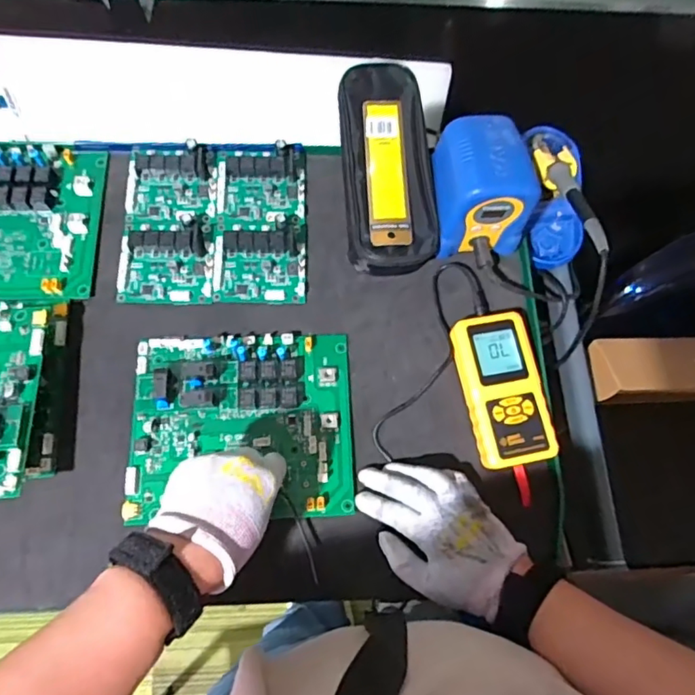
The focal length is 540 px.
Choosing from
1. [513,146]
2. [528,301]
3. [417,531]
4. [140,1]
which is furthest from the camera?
[140,1]

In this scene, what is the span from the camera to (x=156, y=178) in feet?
1.880

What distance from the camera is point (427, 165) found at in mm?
563

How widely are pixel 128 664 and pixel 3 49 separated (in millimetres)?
889

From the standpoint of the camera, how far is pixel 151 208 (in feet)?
1.864

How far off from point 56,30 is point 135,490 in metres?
0.707

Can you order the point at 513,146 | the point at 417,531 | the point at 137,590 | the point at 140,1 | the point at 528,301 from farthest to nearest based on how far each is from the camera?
the point at 140,1, the point at 528,301, the point at 513,146, the point at 417,531, the point at 137,590

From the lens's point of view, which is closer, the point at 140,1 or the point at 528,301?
the point at 528,301

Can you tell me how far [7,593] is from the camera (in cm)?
45.5

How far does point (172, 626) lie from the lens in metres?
0.324

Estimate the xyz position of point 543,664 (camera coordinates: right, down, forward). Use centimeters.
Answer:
(13.9, 22.5, 38.1)

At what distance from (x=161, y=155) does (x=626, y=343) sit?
0.565 metres

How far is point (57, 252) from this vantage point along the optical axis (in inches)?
21.45

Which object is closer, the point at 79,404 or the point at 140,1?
the point at 79,404

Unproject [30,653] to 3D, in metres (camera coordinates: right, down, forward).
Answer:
(-0.170, 0.165, 0.289)

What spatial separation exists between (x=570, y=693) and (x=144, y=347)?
439 mm

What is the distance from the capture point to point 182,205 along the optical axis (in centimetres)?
57.1

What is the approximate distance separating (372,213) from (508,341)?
18.4 cm

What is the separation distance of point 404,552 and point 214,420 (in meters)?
0.209

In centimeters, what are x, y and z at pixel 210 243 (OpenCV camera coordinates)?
(-14.2, -10.7, 55.7)

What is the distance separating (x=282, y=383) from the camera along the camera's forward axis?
1.683 ft

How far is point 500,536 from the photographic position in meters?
0.457
